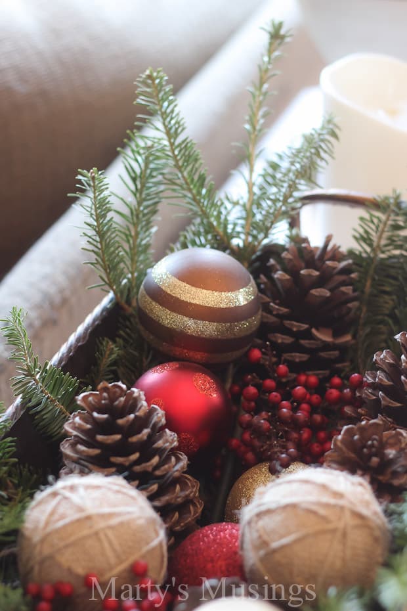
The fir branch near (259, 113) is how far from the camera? Around 64.7 centimeters.
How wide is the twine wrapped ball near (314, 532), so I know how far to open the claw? Around 6.8 centimeters.
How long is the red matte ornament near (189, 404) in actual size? Around 6.0 centimeters.
